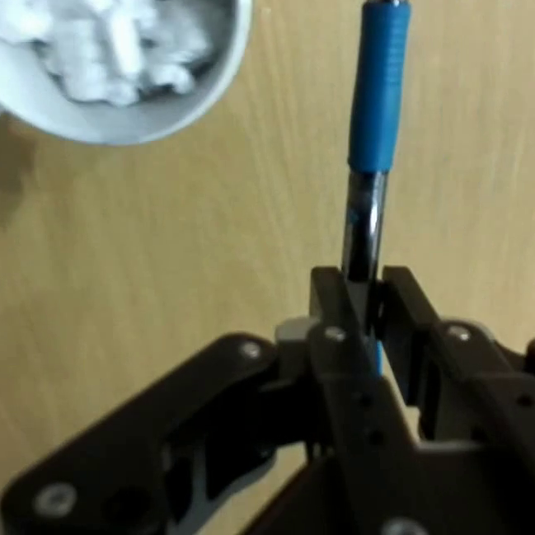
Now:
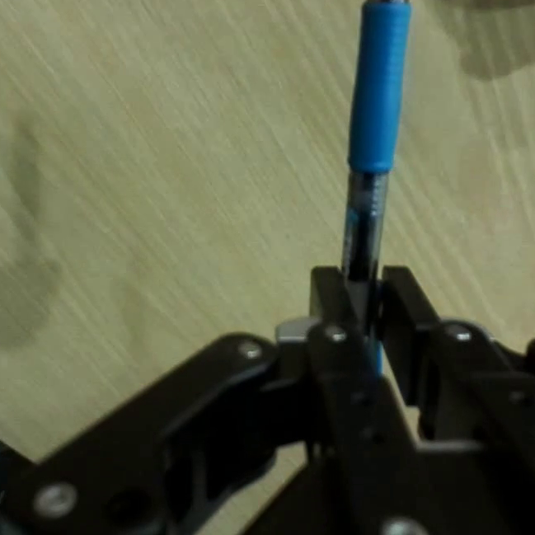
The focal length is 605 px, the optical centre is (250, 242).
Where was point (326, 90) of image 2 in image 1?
out of view
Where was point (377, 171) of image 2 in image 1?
moved
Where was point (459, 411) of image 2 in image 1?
on the gripper
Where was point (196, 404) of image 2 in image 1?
on the gripper
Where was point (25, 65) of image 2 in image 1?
out of view
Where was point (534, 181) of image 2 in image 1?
out of view
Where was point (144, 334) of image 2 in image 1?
out of view
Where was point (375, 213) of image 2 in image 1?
moved
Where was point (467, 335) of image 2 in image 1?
on the gripper
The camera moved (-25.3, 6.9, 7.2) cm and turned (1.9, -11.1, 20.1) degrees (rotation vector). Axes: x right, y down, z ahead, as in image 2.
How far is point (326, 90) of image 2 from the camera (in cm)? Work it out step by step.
Match in image 1: out of view, so can't triangulate
Depth by eye ~ 30.7 cm
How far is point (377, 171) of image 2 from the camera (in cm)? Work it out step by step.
Match in image 1: it moved, so can't triangulate
Depth by eye ~ 14.9 cm
